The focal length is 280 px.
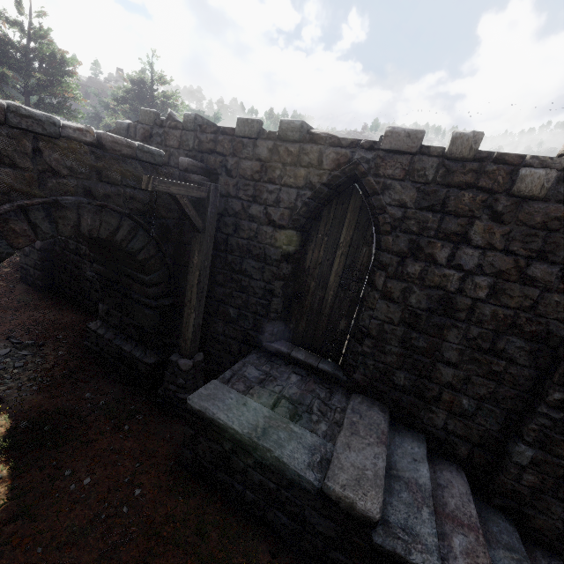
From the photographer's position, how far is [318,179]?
534 cm

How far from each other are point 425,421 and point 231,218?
5664mm

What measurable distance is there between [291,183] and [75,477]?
6142 millimetres

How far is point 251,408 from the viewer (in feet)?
15.4

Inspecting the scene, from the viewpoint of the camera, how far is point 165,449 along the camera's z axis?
521cm

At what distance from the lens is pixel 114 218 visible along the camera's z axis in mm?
4840

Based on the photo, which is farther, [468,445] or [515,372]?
[468,445]

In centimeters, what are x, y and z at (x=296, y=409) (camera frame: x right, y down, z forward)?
(26, 225, 498)

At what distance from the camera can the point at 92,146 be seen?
4.29m

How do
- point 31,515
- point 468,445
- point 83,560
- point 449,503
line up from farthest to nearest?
point 468,445 > point 449,503 > point 31,515 > point 83,560

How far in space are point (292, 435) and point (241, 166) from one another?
5180 millimetres

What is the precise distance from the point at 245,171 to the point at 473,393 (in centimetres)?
599

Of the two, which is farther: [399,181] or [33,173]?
[399,181]

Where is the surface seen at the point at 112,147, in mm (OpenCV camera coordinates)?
(-2686, -2128, 4465)

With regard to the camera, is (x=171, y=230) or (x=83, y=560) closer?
(x=83, y=560)

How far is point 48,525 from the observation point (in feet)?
12.2

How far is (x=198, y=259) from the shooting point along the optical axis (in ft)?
17.7

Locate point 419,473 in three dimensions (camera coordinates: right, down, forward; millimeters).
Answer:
(2134, 2984, 4391)

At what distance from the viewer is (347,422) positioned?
4852 millimetres

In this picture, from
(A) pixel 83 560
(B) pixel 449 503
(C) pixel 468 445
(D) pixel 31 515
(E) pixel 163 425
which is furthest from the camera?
(E) pixel 163 425

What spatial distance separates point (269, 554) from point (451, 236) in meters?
5.55

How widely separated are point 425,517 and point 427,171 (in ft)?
16.4

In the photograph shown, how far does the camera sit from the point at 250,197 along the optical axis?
6.04 metres
